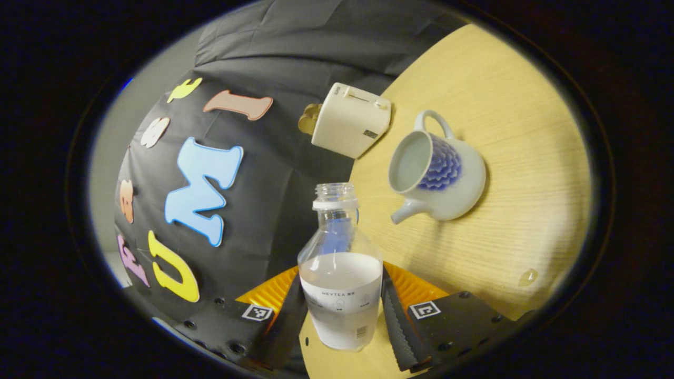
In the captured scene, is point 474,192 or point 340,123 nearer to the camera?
point 474,192

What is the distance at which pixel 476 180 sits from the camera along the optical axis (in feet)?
0.32

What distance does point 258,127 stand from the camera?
21.64 inches

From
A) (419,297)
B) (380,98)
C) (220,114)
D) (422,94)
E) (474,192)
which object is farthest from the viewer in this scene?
(220,114)

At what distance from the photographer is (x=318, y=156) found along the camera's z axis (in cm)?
59.6

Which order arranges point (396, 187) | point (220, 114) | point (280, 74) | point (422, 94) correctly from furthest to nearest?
1. point (280, 74)
2. point (220, 114)
3. point (422, 94)
4. point (396, 187)

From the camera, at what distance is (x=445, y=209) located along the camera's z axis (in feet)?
0.37

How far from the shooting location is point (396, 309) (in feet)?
0.21

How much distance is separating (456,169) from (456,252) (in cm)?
8.5

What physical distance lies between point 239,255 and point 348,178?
505mm

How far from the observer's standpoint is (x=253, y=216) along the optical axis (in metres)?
0.51

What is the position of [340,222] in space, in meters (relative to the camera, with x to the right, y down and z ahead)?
(0.002, 0.023, 0.108)

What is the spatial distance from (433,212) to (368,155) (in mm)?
375

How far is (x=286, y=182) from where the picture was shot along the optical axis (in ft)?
1.81

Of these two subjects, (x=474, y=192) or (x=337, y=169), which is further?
(x=337, y=169)

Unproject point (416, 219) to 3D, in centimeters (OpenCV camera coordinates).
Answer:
(10.0, 4.0, 19.3)

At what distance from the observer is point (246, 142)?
1.738ft

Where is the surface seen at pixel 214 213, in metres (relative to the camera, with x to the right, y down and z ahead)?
(-0.429, 0.085, 0.466)

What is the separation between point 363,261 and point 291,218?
0.48 metres

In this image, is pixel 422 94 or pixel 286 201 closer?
pixel 422 94

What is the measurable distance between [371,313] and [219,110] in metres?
0.85

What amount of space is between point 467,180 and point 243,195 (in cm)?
58.2

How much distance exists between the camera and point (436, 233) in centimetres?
15.0
